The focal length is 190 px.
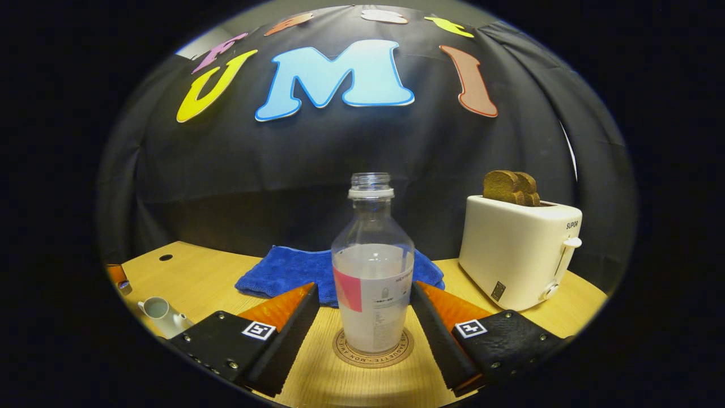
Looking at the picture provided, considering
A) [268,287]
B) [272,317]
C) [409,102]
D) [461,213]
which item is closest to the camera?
[272,317]

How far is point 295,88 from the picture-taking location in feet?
0.99

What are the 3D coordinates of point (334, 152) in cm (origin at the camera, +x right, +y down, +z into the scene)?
(-5.5, -12.2, 33.0)

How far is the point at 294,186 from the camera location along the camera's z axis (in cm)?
34.4

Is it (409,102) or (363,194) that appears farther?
(409,102)

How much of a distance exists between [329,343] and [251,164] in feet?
1.32

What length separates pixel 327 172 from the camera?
0.34 meters

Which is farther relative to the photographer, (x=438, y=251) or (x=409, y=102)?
(x=438, y=251)

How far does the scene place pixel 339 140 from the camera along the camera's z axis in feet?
1.07

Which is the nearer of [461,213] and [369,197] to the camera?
[369,197]

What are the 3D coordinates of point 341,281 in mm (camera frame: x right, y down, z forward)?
(-14, 54, 108)

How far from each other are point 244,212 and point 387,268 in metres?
0.39

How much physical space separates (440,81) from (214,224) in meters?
0.72

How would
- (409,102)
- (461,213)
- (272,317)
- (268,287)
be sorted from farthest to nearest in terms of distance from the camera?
(461,213), (409,102), (268,287), (272,317)

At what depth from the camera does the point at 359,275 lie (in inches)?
3.96

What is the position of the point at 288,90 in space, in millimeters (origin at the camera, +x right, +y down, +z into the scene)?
(-171, -306, 302)

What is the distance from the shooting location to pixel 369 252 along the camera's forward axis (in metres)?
0.10

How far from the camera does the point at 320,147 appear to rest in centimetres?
32.8

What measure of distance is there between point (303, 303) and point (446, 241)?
345mm

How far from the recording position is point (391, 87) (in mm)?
302

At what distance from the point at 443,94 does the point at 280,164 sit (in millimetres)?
407

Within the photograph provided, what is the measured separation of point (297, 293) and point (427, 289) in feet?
0.33

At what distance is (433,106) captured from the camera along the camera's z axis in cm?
30.9
